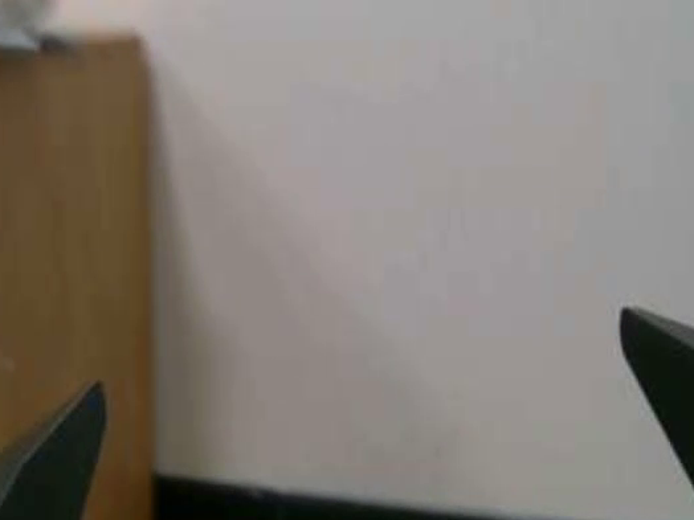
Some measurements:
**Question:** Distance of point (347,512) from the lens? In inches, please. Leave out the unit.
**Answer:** 30.0

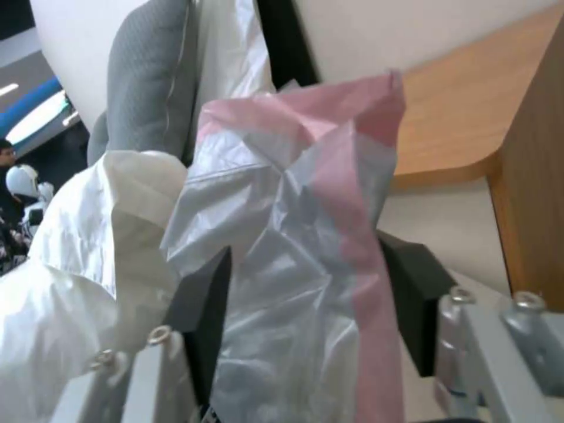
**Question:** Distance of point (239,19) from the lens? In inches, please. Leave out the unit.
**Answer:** 26.3

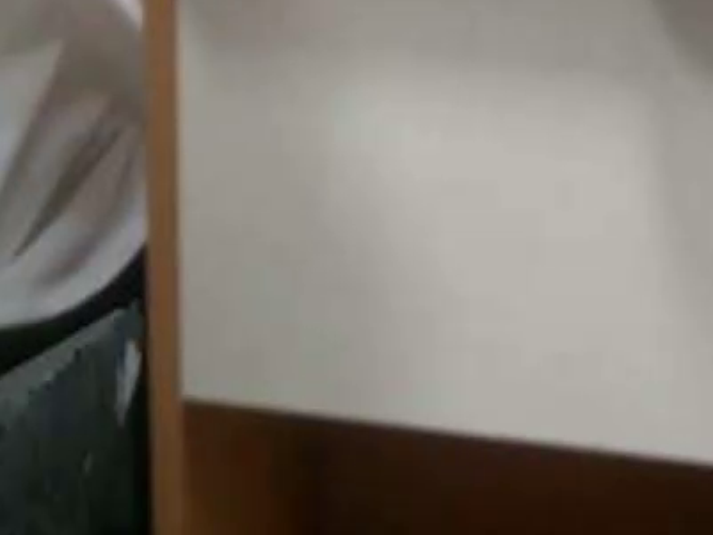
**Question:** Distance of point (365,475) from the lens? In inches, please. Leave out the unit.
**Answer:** 24.4

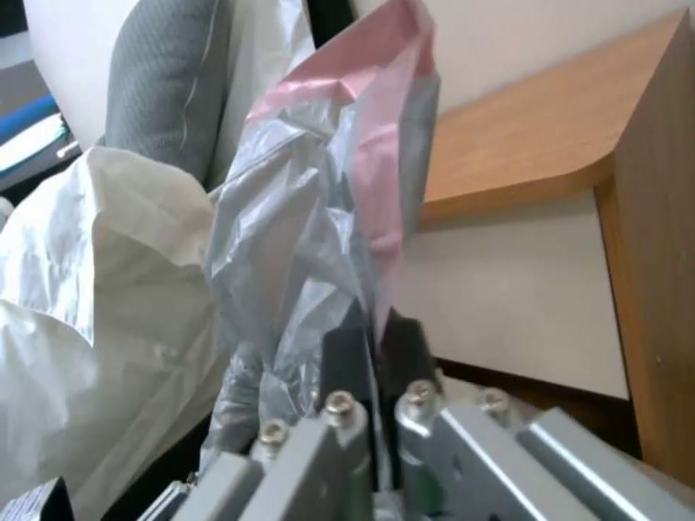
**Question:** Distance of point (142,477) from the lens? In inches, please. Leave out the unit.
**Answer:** 17.2

